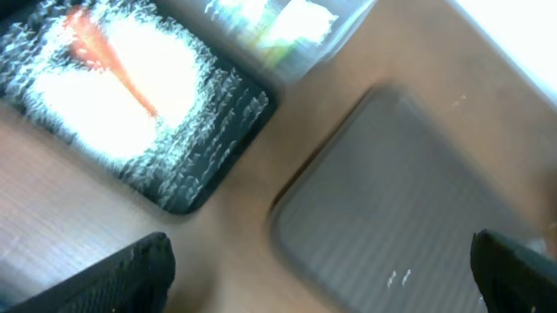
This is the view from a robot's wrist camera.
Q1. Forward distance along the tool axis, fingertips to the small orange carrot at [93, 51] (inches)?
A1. The small orange carrot at [93, 51]: 10.6 inches.

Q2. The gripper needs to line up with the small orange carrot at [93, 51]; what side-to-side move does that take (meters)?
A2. 0.238 meters to the left or so.

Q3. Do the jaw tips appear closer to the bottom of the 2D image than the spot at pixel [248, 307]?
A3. No.

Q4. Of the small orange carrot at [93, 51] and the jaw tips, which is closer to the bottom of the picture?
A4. The jaw tips are closer to the bottom edge than the small orange carrot at [93, 51].

